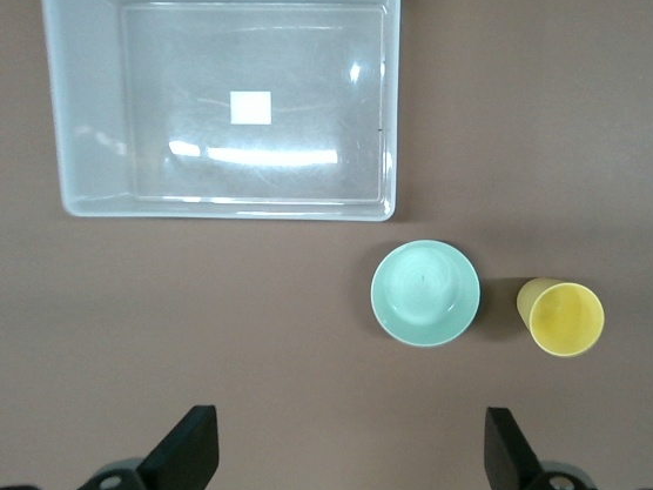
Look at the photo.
Question: If this photo were flipped upside down, would the yellow cup near (561, 313) appear below the white square sticker near (249, 105)? Format: JSON
Answer: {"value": "no"}

Question: Starting at the yellow cup near (561, 313) in the picture, which horizontal direction leads away from the white square sticker near (249, 105), right or left? Format: JSON
Answer: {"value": "right"}

Question: Project the centers of the yellow cup near (561, 313) and the white square sticker near (249, 105) onto the image's horizontal axis. Which end of the resulting interval, right or left, comes from the yellow cup near (561, 313)? Format: JSON
Answer: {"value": "right"}

Question: If each object's y is its pixel distance from the top edge of the image, which is farther from zero, the white square sticker near (249, 105) or the yellow cup near (561, 313)? Format: JSON
Answer: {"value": "the yellow cup"}

